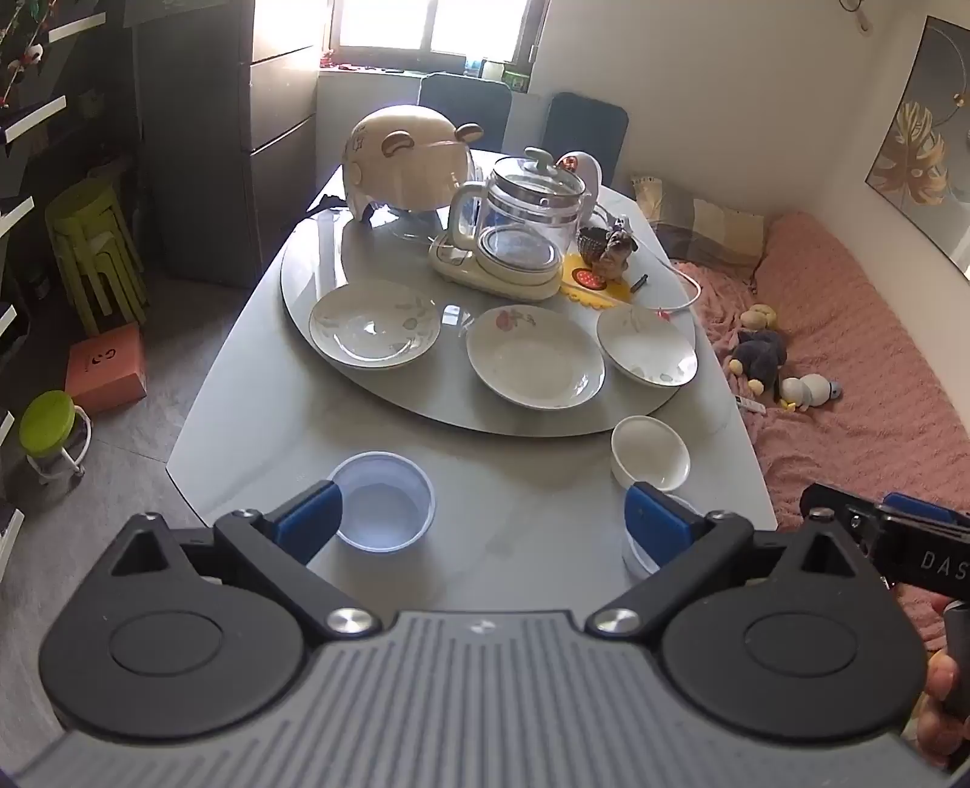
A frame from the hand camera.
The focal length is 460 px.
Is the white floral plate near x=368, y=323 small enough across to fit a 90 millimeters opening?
nope
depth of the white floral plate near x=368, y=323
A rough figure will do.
659 millimeters
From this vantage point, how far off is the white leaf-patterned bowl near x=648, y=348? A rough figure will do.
749 millimeters
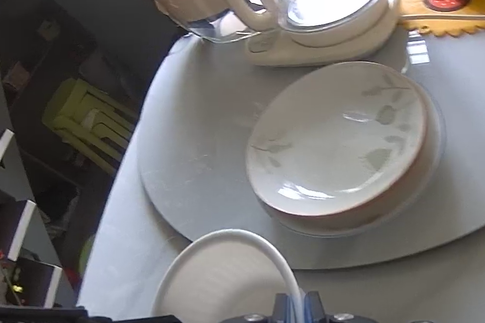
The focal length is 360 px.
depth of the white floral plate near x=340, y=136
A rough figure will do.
362 millimeters
